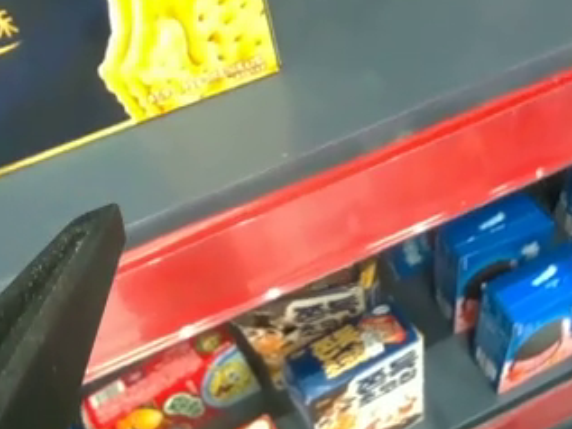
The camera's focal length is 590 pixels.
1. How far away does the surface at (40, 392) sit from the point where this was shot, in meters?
roughly 0.087 meters
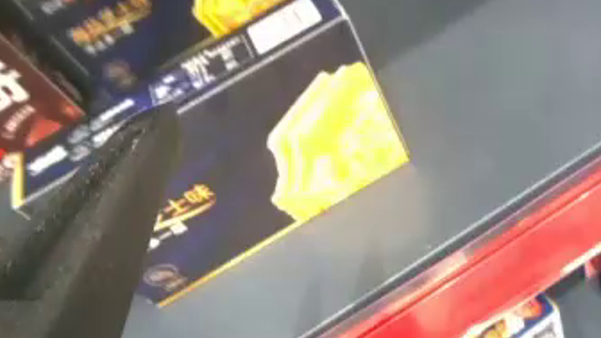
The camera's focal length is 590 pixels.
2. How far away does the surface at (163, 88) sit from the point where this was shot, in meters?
roughly 0.264 meters
